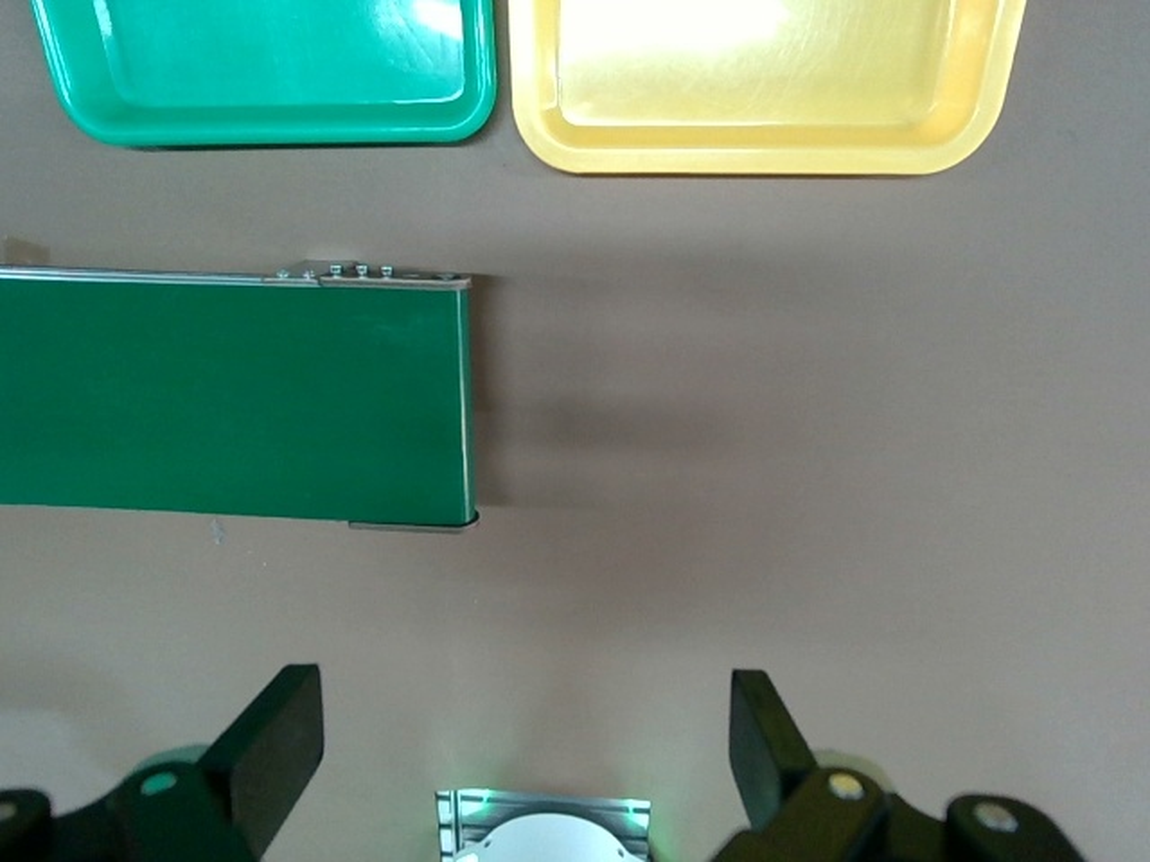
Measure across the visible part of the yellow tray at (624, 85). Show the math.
Physical span ≈ 26.7 cm
Edge pixels: (513, 87), (1005, 87)
Apparent span = 1005 − 513 = 492 px
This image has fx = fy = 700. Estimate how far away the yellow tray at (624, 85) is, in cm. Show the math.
Depth = focal length × physical span / apparent span = 700 × 26.7 / 492 = 38.0 cm
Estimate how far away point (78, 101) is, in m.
0.396
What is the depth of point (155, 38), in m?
0.401
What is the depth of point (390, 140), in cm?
39.8
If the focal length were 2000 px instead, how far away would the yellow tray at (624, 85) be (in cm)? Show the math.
Depth = focal length × physical span / apparent span = 2000 × 26.7 / 492 = 108.5 cm
